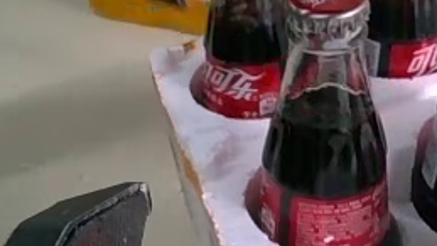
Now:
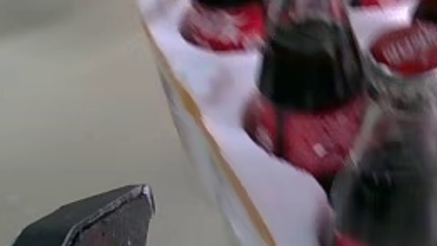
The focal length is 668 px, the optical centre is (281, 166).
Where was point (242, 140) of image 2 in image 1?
[241, 222]
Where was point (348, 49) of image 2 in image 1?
[367, 128]
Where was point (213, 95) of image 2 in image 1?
[215, 166]
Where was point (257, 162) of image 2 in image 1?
out of view
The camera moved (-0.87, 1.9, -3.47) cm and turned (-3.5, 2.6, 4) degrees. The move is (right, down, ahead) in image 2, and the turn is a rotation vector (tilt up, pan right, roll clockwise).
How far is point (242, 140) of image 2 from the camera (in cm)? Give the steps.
Same point in image 1: (241, 222)
Lens distortion: small
Corrected for the turn = (241, 222) rotated by (3.5, -2.6, -4) degrees = (213, 185)
Parallax in y = 185 - 140 = 45 px
Pixels from centre = 185 - 166 = 19 px
Depth = (focal length * move down - pixels from centre * move ahead) / parallax = (668 * 1.9 - 19 * (-3.47)) / 45 = (1269.2 - (-65.93)) / 45 = 1335.13 / 45 = 29.7 cm
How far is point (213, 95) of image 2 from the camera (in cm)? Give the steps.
Same point in image 1: (215, 166)
Lens distortion: small
Corrected for the turn = (215, 166) rotated by (3.5, -2.6, -4) degrees = (183, 131)
Parallax in y = 131 - 95 = 36 px
Pixels from centre = 131 - 166 = -35 px
Depth = (focal length * move down - pixels from centre * move ahead) / parallax = (668 * 1.9 - (-35) * (-3.47)) / 36 = (1269.2 - 121.45) / 36 = 1147.75 / 36 = 31.9 cm
